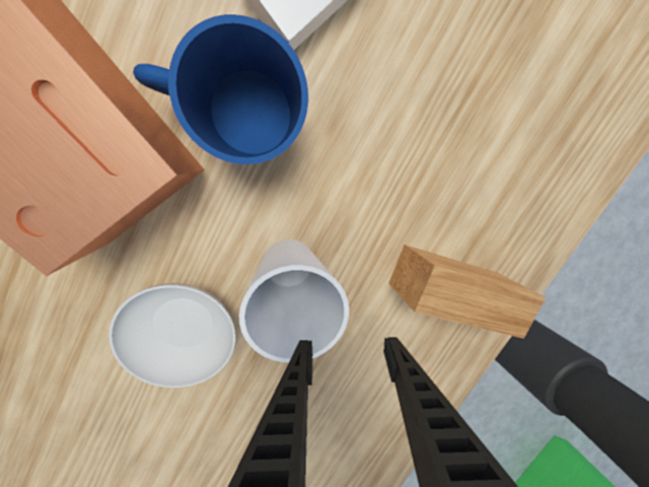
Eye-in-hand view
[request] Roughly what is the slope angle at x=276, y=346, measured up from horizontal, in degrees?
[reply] 84
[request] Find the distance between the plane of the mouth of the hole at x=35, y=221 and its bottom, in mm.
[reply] 3
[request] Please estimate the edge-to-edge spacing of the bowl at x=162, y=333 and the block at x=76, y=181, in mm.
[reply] 44
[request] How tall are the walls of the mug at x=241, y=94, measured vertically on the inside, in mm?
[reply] 78
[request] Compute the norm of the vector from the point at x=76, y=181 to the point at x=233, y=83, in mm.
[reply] 129
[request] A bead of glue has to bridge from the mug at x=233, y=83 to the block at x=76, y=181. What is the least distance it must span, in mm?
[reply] 14
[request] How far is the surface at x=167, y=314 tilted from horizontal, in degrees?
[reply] 0
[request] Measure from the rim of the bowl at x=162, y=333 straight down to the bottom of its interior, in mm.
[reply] 25
